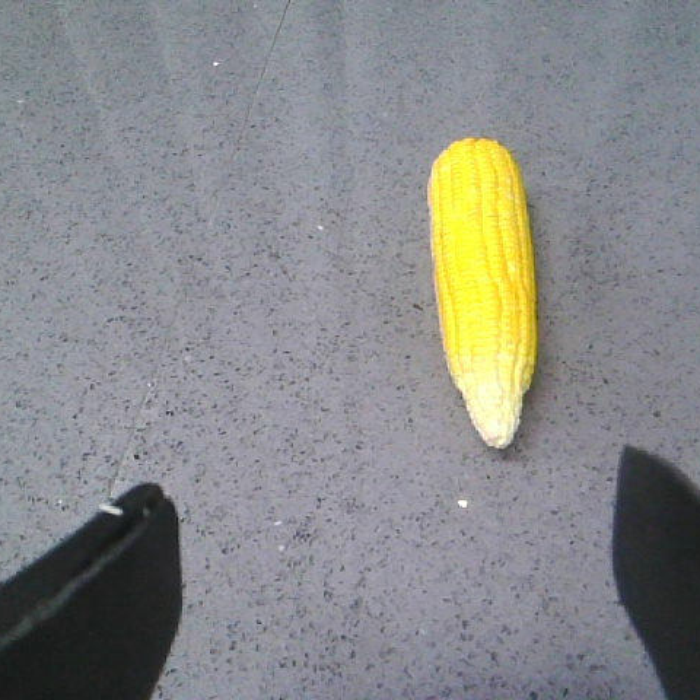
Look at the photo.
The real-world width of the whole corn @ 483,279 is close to 4.6 cm.
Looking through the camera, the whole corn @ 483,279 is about 32.6 cm away.
